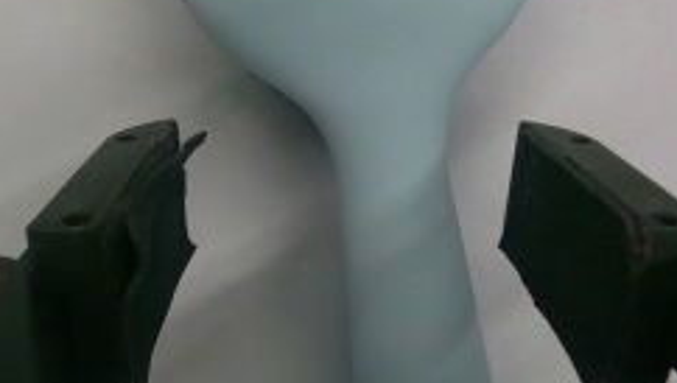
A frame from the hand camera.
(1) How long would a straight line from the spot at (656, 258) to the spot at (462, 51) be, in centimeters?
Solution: 4.8 cm
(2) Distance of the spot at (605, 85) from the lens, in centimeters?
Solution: 14.1 cm
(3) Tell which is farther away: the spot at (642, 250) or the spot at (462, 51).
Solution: The spot at (462, 51)
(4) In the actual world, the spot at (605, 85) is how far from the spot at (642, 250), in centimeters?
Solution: 7.6 cm
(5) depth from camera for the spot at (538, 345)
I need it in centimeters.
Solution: 13.1 cm
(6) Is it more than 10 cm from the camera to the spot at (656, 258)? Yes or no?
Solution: No
